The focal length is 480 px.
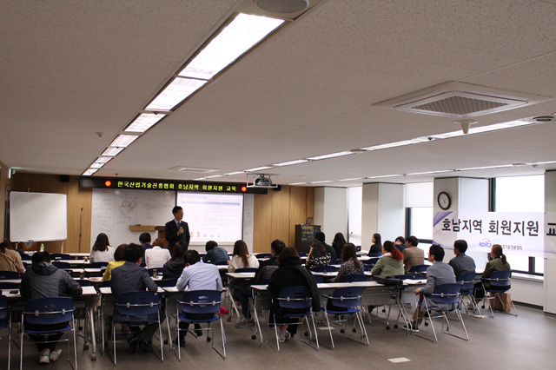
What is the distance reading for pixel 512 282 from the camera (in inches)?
426

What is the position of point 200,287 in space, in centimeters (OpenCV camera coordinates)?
(-101, 133, 629)

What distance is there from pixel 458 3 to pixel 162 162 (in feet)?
28.7

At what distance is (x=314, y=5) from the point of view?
2.27 metres

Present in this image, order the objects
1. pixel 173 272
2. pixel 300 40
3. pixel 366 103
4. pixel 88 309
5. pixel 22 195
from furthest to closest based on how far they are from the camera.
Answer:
pixel 22 195 > pixel 173 272 > pixel 88 309 > pixel 366 103 > pixel 300 40

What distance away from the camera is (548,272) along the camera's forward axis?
966 centimetres

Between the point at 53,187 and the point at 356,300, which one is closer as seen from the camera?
the point at 356,300

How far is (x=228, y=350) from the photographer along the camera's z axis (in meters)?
6.39

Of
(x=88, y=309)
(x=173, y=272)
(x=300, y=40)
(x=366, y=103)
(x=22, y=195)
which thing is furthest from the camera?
(x=22, y=195)

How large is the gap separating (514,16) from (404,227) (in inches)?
528

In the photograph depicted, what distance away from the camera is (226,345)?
662 centimetres

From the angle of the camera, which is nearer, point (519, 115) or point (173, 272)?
point (519, 115)

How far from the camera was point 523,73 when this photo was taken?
319 cm

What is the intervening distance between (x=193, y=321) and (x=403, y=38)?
15.1 ft

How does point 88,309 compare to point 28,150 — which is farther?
point 28,150

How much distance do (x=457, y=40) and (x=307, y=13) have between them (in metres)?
0.88

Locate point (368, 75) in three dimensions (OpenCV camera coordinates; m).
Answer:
(0.64, -0.77, 3.39)

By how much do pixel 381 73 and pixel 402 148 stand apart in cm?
416

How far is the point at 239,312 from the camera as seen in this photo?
8.16 meters

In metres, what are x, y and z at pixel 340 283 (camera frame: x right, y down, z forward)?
(0.96, 1.51, 7.39)

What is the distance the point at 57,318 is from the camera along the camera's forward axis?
5238 mm

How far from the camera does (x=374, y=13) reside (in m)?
2.33

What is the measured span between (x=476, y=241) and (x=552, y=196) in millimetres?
2168
